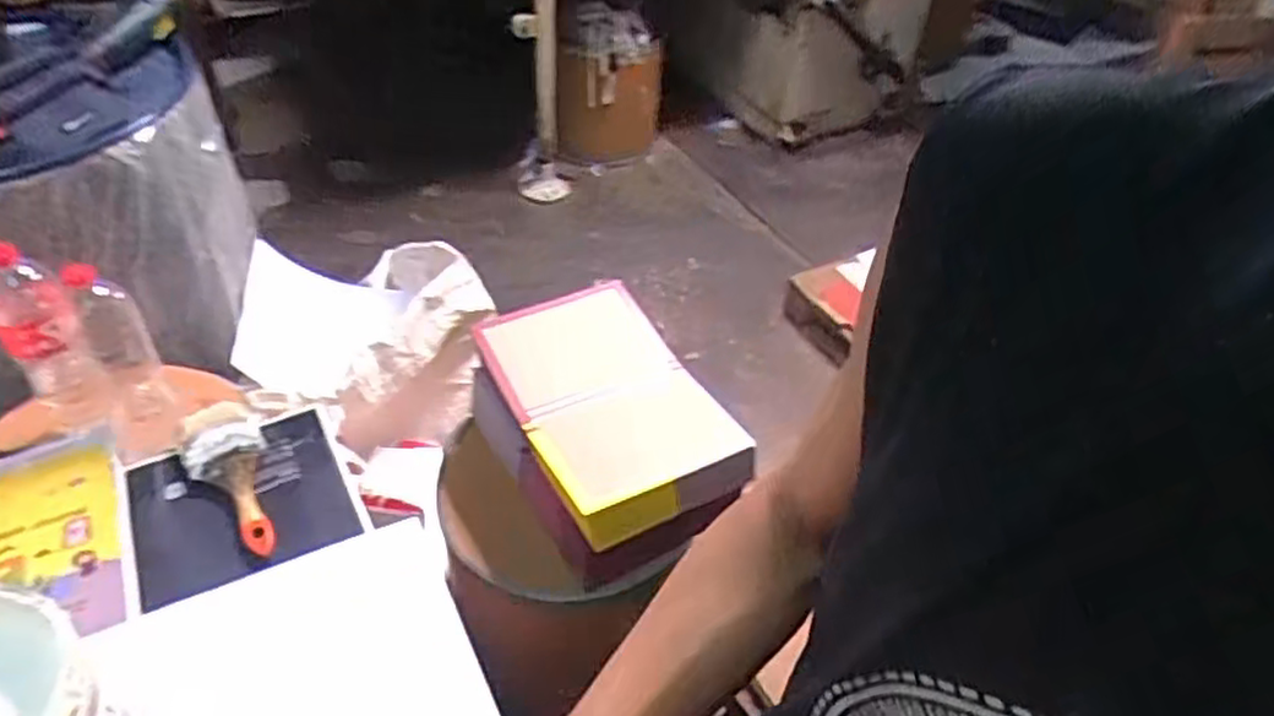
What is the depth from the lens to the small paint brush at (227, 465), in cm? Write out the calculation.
Opposite edges: (233, 401), (251, 553)
Physical span across the view ≈ 15.6 cm
Span in pixels = √((251 - 233)² + (553 - 401)²) = 153 px
Focal length ≈ 830 px
Distance = focal length × physical span / span in pixels = 830 × 15.6 / 153 = 84.6 cm
